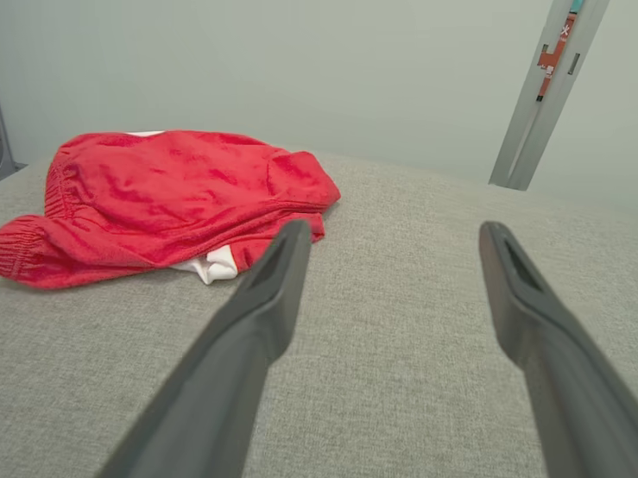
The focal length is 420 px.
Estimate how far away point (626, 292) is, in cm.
33.6
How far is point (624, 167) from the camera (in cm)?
78.3
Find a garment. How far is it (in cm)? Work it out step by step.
Position in the image: (173, 197)
Opposite edges: (45, 212), (338, 197)
Apparent size = √((338 − 45)² + (212 − 197)²) = 293 px
Actual size ≈ 20.8 cm
Distance = focal length × actual size / apparent size = 420 × 20.8 / 293 = 29.8 cm
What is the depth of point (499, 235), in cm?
9.8
